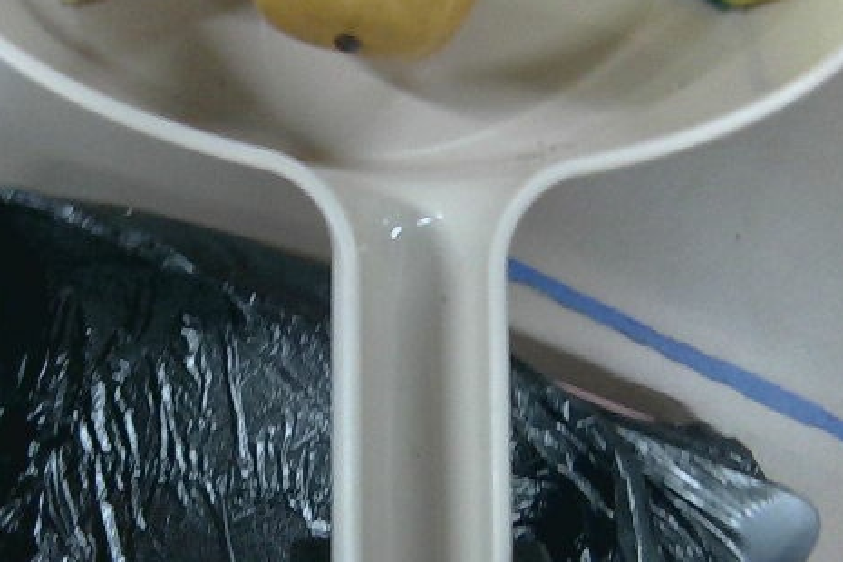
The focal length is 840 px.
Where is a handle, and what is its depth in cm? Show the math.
Position in the image: (419, 256)
Edge pixels: (335, 501), (509, 499)
Size in the image = √((509 − 335)² + (501 − 499)²) = 174 px
Physical size ≈ 2.8 cm
Depth = focal length × physical size ÷ size in the image = 840 × 2.8 ÷ 174 = 13.5 cm
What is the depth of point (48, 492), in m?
0.36
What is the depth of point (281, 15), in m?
0.18
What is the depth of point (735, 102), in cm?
15.2
